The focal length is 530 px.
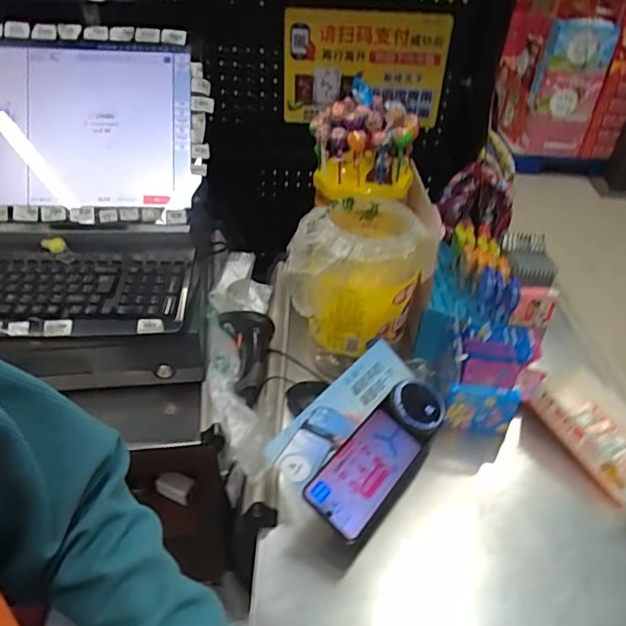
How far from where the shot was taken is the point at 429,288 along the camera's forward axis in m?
0.711

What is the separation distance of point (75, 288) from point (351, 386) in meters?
0.388

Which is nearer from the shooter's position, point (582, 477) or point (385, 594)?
point (385, 594)

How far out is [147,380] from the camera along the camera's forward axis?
0.735 m

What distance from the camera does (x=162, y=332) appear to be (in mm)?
673

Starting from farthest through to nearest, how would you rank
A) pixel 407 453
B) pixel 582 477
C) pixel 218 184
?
pixel 218 184, pixel 582 477, pixel 407 453

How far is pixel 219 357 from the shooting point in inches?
29.70

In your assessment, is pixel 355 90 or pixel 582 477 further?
pixel 355 90

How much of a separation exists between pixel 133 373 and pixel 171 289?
130mm

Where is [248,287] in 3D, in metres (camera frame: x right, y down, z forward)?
(-0.108, -0.043, 0.884)

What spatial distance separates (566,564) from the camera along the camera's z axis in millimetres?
575

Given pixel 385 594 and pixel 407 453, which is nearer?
pixel 385 594

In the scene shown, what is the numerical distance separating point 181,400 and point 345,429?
10.62 inches

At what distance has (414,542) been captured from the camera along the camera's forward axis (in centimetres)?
58.3

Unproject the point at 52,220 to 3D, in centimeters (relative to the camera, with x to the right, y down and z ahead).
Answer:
(-36.9, -13.1, 74.4)

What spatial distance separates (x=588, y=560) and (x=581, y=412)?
0.195m

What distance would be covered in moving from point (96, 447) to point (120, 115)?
576 mm

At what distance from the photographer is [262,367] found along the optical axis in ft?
2.461

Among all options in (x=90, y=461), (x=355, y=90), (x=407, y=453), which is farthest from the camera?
(x=355, y=90)

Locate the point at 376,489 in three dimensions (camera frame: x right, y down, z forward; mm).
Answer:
(69, 192, 572)

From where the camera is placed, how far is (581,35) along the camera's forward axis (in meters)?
2.386

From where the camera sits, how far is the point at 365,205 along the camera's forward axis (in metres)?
0.739

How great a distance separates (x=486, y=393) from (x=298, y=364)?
0.864 feet
